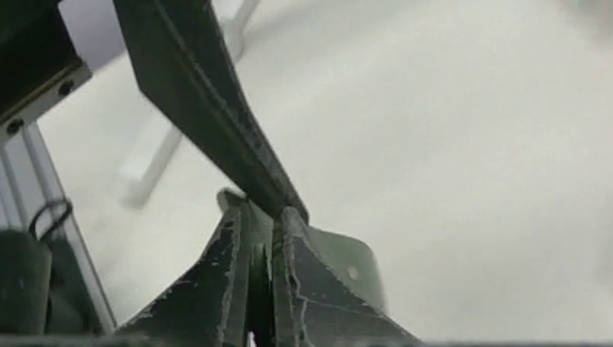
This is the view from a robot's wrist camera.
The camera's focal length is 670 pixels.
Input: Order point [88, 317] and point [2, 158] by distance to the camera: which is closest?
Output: Point [88, 317]
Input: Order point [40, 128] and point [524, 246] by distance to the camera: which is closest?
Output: Point [524, 246]
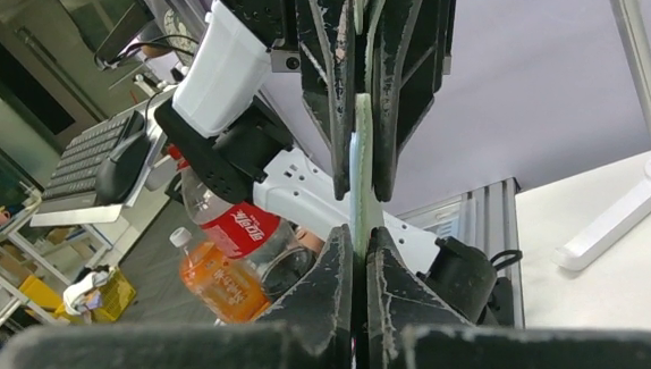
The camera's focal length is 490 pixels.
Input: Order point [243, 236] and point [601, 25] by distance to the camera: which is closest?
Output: Point [601, 25]
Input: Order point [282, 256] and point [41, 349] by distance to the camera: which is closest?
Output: Point [41, 349]
